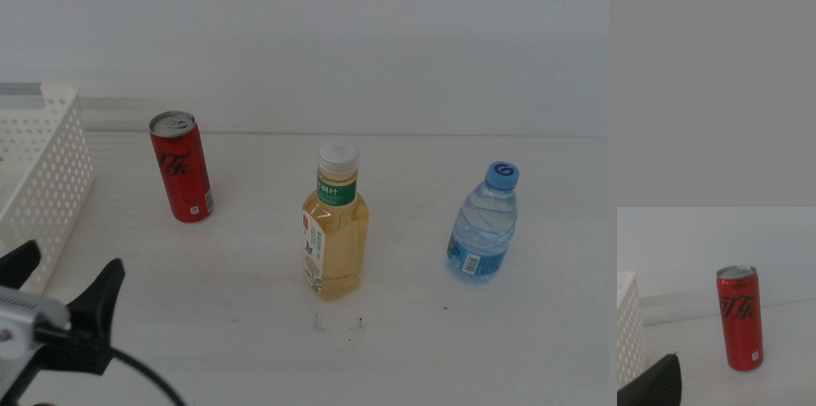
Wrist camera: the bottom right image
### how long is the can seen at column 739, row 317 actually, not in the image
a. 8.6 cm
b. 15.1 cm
b

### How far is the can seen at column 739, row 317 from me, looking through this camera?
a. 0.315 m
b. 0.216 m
a

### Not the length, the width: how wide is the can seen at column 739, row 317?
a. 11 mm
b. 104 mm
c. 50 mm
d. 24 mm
c

